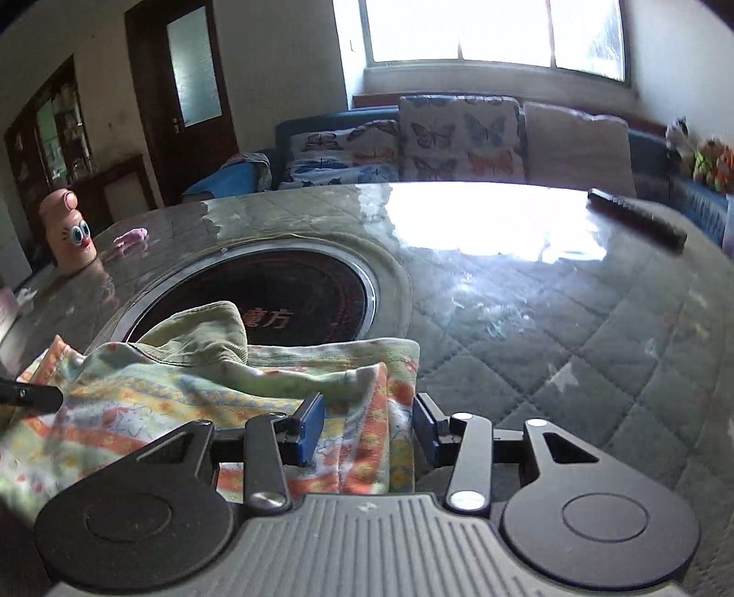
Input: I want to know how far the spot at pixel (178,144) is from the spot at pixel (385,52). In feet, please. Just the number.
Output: 6
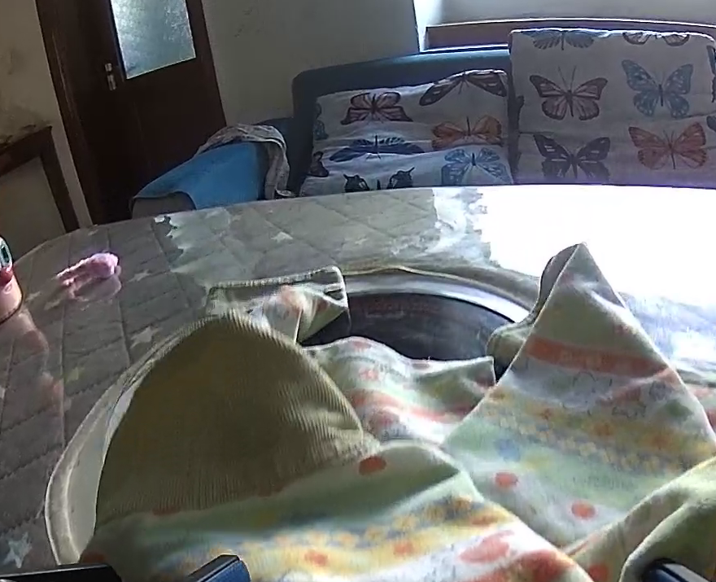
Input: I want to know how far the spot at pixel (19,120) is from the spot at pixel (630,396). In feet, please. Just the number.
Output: 10
